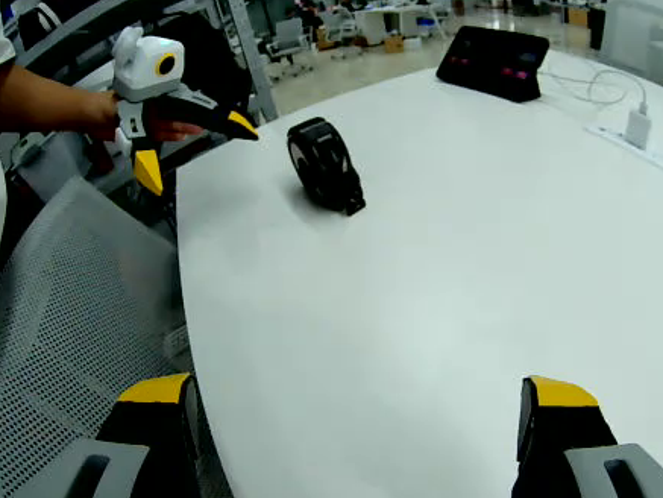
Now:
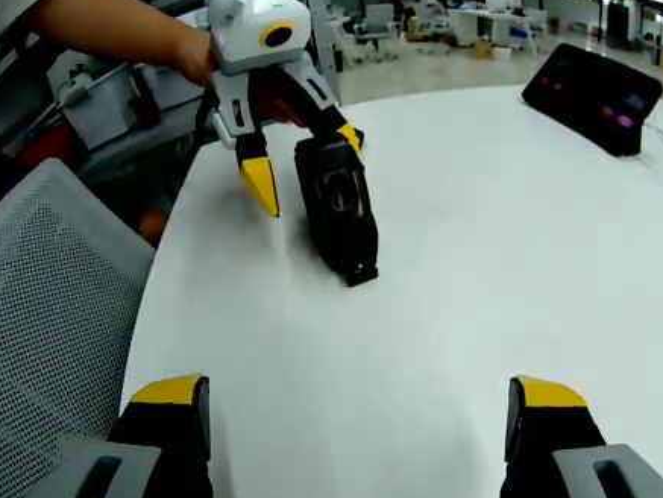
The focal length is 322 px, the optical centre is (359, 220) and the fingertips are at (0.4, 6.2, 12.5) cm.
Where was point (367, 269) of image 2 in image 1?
[356, 204]
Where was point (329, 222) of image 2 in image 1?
[327, 174]
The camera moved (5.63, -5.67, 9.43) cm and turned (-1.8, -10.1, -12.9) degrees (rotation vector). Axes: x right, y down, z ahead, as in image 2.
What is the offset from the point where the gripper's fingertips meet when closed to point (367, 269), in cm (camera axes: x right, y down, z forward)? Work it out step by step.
In image 1: (356, 204)
Lens distortion: small
With the camera's turn undone = (356, 204) rotated by (1.8, 10.1, 12.9) degrees = (418, 200)
Shift in y = 200 - 269 = -69 px
Pixels from centre = 200 - 220 = -20 px
Depth = (focal length * move down - pixels from centre * move ahead) / shift = (322 * (-5.67) - (-20) * 9.43) / (-69) = (-1825.74 - (-188.6)) / (-69) = -1637.14 / (-69) = 23.7 cm
Right of the camera = (x - centre x) * depth / focal length = (367 - 359) * 23.7 / 322 = 0.6 cm
Down from the camera = (y - centre y) * depth / focal length = (269 - 220) * 23.7 / 322 = 3.6 cm
Offset = (right, down, depth) - fingertips = (0.6, 3.6, 23.7) - (0.4, 6.2, 12.5) = (0.2, -2.6, 11.2) cm
Between the fingers? no
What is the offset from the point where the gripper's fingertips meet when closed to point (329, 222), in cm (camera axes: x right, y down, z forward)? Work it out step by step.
In image 1: (327, 174)
Lens distortion: small
With the camera's turn undone = (327, 174) rotated by (1.8, 10.1, 12.9) degrees = (396, 164)
Shift in x = 396 - 329 = 67 px
Pixels from centre = 396 - 359 = 37 px
Depth = (focal length * move right - pixels from centre * move ahead) / shift = (322 * 5.63 - 37 * 9.43) / 67 = (1812.86 - 348.91) / 67 = 1463.95 / 67 = 21.9 cm
Right of the camera = (x - centre x) * depth / focal length = (329 - 359) * 21.9 / 322 = -2.0 cm
Down from the camera = (y - centre y) * depth / focal length = (222 - 220) * 21.9 / 322 = 0.1 cm
Offset = (right, down, depth) - fingertips = (-2.0, 0.1, 21.9) - (0.4, 6.2, 12.5) = (-2.4, -6.1, 9.4) cm
Between the fingers? no
